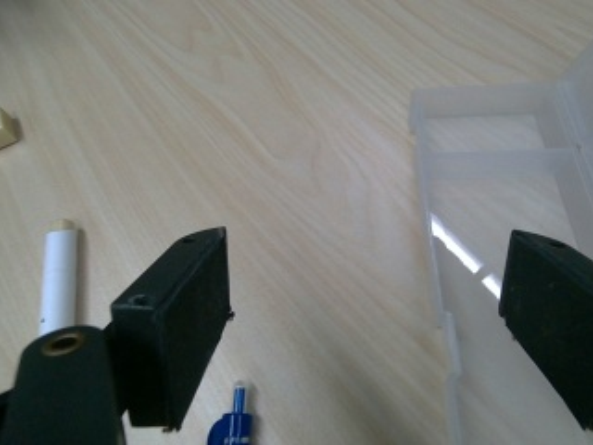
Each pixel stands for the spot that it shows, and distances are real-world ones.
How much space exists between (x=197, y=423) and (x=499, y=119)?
20.8cm

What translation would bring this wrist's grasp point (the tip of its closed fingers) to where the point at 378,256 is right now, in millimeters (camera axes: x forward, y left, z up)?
(71, -21, -9)

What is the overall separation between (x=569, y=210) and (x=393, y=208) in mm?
82

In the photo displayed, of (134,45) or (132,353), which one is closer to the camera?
(132,353)

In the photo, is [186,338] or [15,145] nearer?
[186,338]

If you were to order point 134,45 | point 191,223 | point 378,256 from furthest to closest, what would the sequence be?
point 134,45
point 191,223
point 378,256

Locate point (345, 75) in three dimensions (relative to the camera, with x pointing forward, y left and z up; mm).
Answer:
(243, -30, 89)

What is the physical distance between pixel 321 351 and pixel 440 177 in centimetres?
10.4

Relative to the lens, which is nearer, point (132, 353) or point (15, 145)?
point (132, 353)

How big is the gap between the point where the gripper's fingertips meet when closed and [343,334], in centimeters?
7.0

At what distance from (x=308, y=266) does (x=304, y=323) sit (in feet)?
0.087

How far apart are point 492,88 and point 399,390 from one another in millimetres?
156

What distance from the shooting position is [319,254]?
0.187 meters

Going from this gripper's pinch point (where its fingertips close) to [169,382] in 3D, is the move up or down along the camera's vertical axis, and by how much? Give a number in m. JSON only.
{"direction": "down", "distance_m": 0.021}

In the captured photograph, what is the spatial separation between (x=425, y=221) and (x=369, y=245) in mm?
28

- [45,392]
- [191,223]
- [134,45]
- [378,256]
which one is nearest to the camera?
[45,392]

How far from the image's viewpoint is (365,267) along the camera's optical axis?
0.181m

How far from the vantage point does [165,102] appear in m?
0.249

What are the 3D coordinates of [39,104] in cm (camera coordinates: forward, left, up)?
(26.2, 16.0, 7.4)

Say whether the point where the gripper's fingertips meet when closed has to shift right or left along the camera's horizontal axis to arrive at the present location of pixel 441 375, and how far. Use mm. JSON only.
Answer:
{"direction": "right", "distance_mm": 40}

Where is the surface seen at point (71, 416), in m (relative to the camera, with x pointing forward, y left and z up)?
(0.051, 0.027, -0.023)

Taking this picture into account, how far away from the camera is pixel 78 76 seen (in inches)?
10.67

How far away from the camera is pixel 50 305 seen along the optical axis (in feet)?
0.588

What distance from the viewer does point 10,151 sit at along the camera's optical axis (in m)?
0.245

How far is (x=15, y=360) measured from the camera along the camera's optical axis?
182mm

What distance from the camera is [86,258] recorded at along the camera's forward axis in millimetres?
202

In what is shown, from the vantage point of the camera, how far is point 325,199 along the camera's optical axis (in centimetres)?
20.1
